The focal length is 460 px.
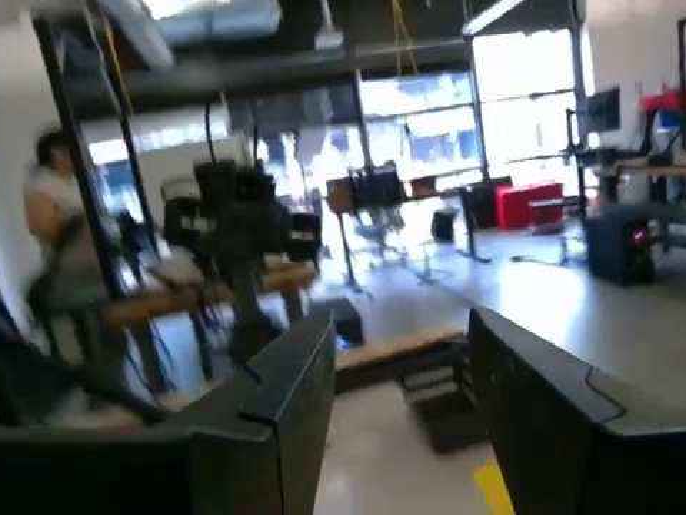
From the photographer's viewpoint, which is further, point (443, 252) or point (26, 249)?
point (443, 252)

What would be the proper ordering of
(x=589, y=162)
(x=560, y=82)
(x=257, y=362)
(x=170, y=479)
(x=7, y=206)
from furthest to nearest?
(x=560, y=82) → (x=7, y=206) → (x=589, y=162) → (x=257, y=362) → (x=170, y=479)

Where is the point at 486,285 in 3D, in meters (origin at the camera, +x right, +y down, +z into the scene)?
(0.801, 0.154, 2.552)

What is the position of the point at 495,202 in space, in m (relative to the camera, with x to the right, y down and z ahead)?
(1.101, -0.398, 3.302)

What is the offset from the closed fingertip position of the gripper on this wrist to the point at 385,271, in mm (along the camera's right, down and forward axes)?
(288, 77, 3207)

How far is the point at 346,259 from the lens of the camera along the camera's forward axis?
3.415m

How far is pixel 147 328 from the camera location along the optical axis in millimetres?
1681

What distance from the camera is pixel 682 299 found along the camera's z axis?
1.903m

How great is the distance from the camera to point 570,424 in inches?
2.53

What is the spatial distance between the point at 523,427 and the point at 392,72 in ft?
12.208

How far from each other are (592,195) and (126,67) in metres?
3.408

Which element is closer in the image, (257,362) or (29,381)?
(257,362)

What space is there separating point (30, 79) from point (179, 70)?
3.514 feet

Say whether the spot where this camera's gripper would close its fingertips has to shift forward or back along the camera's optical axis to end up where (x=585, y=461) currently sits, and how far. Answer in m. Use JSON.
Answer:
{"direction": "back", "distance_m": 0.047}

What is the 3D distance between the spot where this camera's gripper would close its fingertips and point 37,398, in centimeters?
75.5

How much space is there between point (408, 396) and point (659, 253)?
2.171 m

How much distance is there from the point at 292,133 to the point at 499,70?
1.613 metres

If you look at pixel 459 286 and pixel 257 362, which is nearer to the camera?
pixel 257 362

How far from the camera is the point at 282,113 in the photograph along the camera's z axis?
3.552 m

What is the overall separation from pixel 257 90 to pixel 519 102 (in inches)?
77.21

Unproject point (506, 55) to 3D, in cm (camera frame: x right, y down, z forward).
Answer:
(120.7, -149.1, 334.4)

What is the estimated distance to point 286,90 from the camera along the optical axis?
3.542 m

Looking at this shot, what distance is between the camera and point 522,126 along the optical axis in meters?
3.373

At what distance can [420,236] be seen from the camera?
11.211 ft

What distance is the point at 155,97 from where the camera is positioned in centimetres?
357.9

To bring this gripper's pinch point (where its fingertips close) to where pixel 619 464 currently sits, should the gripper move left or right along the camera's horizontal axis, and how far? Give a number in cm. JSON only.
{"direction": "right", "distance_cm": 1.7}

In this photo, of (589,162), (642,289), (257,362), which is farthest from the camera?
(589,162)
